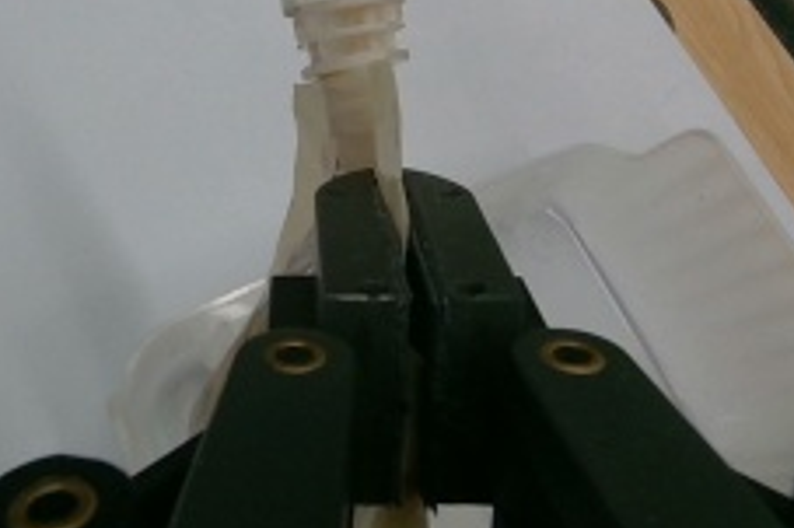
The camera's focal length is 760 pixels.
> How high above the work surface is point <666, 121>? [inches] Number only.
0.0
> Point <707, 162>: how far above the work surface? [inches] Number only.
3.2
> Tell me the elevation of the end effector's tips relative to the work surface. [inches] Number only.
8.1
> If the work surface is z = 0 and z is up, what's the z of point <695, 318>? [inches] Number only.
1.2
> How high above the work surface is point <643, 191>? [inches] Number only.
2.0
